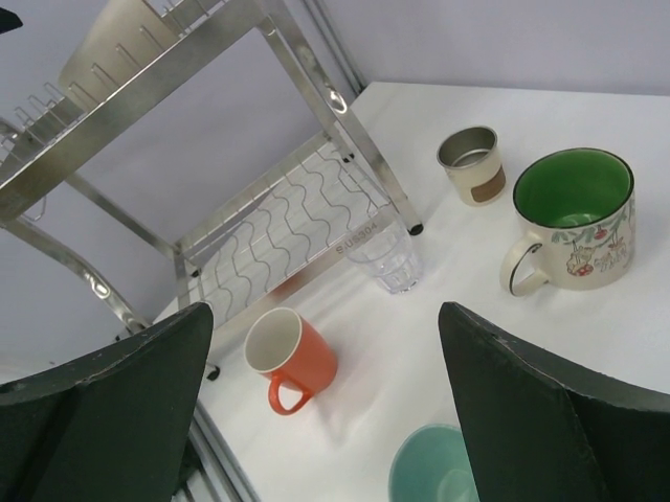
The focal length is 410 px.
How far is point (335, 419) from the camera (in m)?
0.49
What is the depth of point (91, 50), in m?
0.38
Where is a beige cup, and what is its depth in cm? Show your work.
Position in the image: (468, 156)
Edge pixels: (459, 132), (493, 200)
Span in pixels = √((493 − 459)² + (200 − 132)²) = 76 px
Physical span ≈ 10.2 cm
Depth = focal length × physical span ÷ span in pixels = 410 × 10.2 ÷ 76 = 55.0 cm
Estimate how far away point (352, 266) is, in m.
0.62
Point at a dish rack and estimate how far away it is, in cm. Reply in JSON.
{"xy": [273, 237], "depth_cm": 67.9}
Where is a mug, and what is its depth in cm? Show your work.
Position in the image: (573, 198)
Edge pixels: (567, 150), (567, 288)
Span in pixels = 288 − 150 = 138 px
Physical span ≈ 14.3 cm
Depth = focal length × physical span ÷ span in pixels = 410 × 14.3 ÷ 138 = 42.5 cm
